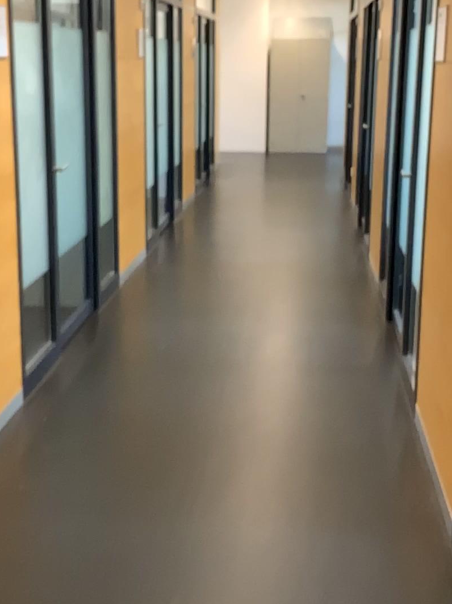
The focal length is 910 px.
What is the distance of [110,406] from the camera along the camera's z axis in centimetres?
421

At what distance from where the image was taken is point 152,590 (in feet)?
9.26

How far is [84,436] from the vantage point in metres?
3.89

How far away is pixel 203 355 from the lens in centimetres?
491

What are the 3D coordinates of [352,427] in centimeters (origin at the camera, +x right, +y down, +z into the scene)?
(55, 54, 402)

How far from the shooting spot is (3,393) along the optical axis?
3.98 metres

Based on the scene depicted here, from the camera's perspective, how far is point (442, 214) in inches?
142

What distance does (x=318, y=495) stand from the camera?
11.2 ft

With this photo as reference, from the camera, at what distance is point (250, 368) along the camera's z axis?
4.74 m

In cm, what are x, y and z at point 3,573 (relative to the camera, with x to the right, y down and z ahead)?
(-69, 84, 291)

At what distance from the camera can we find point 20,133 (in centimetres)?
427

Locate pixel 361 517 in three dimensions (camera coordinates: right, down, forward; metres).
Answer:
(0.47, 0.75, 3.26)
